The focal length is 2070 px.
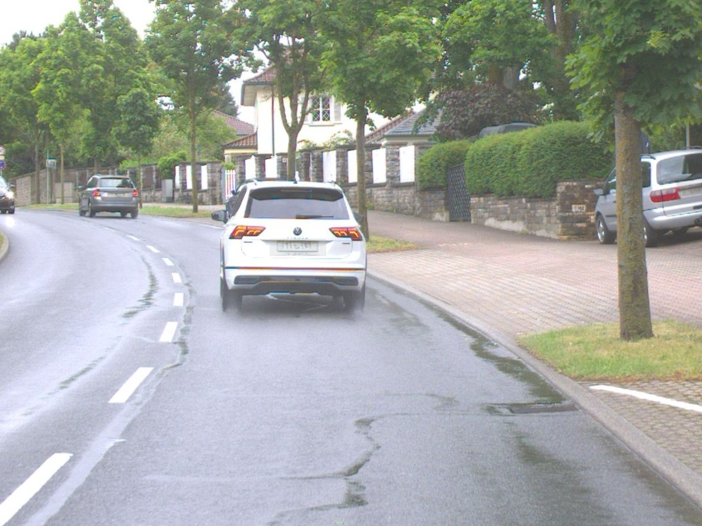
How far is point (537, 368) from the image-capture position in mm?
17024

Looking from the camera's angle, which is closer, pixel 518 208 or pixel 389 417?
pixel 389 417

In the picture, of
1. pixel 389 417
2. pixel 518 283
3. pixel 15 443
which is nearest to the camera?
pixel 15 443

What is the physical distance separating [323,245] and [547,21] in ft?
116

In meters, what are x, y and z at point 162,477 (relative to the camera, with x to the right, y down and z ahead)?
(-1.00, 1.13, 10.97)

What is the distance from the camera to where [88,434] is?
12753 millimetres

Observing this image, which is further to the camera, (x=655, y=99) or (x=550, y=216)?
(x=550, y=216)

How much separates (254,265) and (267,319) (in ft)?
2.20

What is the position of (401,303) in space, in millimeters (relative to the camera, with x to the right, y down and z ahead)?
(640, 510, 25859)

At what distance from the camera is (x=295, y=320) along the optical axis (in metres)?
25.0

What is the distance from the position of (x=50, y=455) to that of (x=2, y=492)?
1503 mm

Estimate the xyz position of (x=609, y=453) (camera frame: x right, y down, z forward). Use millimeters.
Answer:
(1532, 1123, 12237)

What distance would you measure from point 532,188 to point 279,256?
25.1 meters

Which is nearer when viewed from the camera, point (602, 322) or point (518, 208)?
point (602, 322)

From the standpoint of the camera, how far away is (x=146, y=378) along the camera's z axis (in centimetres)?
1639

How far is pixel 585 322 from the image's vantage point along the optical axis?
20.8 meters

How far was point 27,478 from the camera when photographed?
1090 centimetres

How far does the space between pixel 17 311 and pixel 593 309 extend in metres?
6.69

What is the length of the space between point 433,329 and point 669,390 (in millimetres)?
7191

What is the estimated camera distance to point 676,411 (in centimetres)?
1383

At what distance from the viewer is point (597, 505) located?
10211 mm

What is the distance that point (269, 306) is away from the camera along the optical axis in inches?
987

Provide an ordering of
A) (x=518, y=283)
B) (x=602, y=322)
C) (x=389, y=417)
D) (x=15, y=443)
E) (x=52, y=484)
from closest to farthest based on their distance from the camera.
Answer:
(x=52, y=484)
(x=15, y=443)
(x=389, y=417)
(x=602, y=322)
(x=518, y=283)
